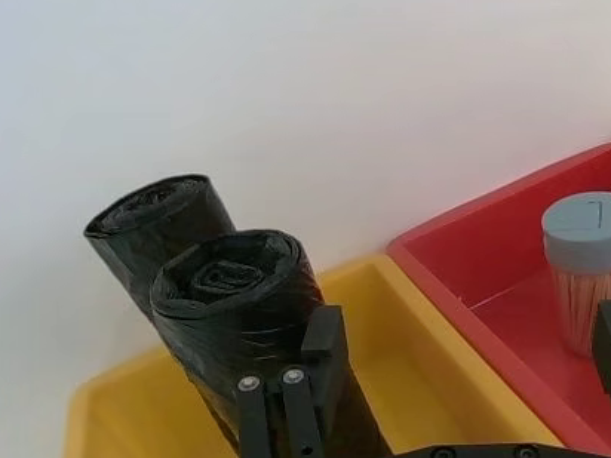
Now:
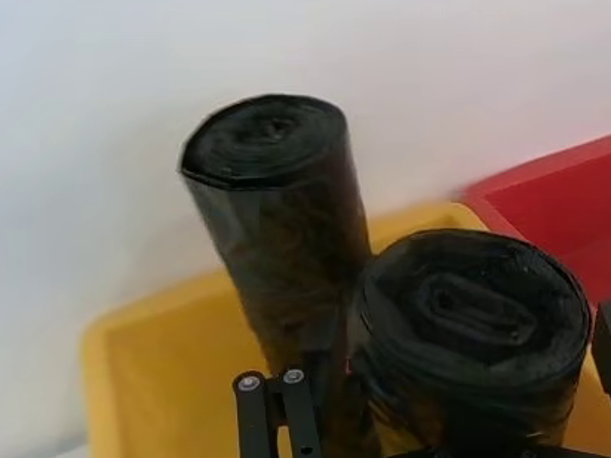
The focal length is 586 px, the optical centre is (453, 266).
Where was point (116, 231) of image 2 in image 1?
[95, 309]
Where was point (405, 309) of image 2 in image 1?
[184, 281]
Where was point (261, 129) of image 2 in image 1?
[149, 200]
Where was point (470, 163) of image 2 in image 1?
[389, 220]
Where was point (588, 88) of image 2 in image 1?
[480, 141]
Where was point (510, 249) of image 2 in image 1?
[267, 235]
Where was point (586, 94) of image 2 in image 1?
[481, 146]
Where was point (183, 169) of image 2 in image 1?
[88, 232]
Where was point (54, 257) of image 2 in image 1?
[49, 334]
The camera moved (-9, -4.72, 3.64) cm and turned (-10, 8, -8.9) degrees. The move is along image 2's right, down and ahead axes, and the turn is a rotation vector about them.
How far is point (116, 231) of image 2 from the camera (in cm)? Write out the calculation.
In image 1: (95, 309)
Lens distortion: small
Without the rotation = (95, 309) rotated by (10, -8, 8.9) degrees = (-28, 136)
Parallax in x = -28 - 116 = -144 px
Pixels from centre = -28 - 453 = -481 px
Depth = (focal length * move right - pixels from centre * move ahead) / parallax = (586 * (-9) - (-481) * 3.64) / (-144) = (-5274 - (-1750.84)) / (-144) = -3523.16 / (-144) = 24.5 cm
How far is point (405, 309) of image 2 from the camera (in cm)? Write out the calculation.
In image 1: (184, 281)
Lens distortion: small
Without the rotation = (184, 281) rotated by (10, -8, 8.9) degrees = (81, 122)
Parallax in x = 81 - 405 = -324 px
Pixels from centre = 81 - 453 = -372 px
Depth = (focal length * move right - pixels from centre * move ahead) / parallax = (586 * (-9) - (-372) * 3.64) / (-324) = (-5274 - (-1354.08)) / (-324) = -3919.92 / (-324) = 12.1 cm
